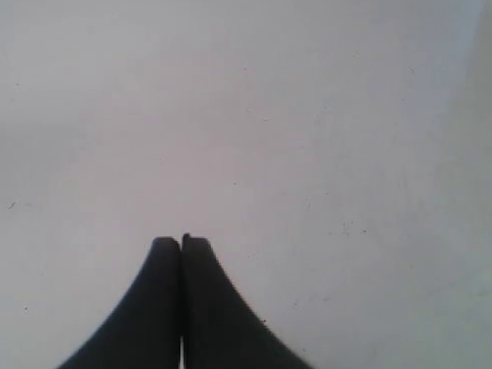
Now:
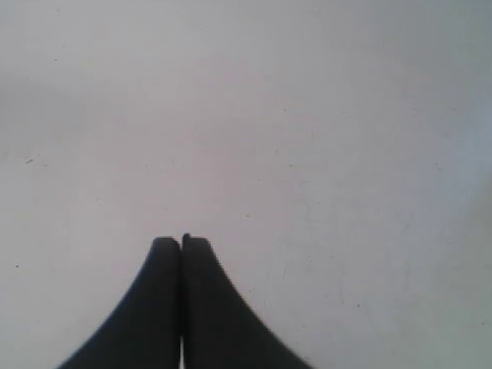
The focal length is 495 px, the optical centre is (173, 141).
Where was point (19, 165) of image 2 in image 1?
[5, 211]
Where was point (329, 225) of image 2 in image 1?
[318, 163]
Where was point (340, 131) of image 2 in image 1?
[308, 68]
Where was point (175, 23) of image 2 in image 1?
[122, 21]
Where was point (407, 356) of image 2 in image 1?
[427, 265]
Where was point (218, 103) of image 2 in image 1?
[181, 83]
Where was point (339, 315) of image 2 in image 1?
[348, 247]
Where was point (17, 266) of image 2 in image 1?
[26, 307]
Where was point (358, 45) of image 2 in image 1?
out of view
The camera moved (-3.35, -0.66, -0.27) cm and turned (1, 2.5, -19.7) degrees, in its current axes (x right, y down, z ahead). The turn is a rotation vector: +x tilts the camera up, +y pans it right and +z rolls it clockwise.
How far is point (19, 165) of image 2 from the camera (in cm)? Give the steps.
Match in image 1: (5, 211)
Lens distortion: small
Without the rotation = (5, 211) rotated by (-1, -2.5, 19.7) degrees = (-35, 155)
Disparity in x = -35 - 19 = -54 px
Pixels from centre = -35 - 173 = -208 px
Depth = (focal length × move right - pixels from centre × move ahead) / disparity = (495 × (-3.35) - (-208) × (-0.27)) / (-54) = (-1658.25 - 56.16) / (-54) = -1714.41 / (-54) = 31.7 cm
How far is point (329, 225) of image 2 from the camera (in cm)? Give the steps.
Match in image 1: (318, 163)
Lens distortion: small
Without the rotation = (318, 163) rotated by (-1, -2.5, 19.7) degrees = (278, 215)
Disparity in x = 278 - 329 = -51 px
Pixels from centre = 278 - 173 = 105 px
Depth = (focal length × move right - pixels from centre × move ahead) / disparity = (495 × (-3.35) - 105 × (-0.27)) / (-51) = (-1658.25 - (-28.35)) / (-51) = -1629.9 / (-51) = 32.0 cm
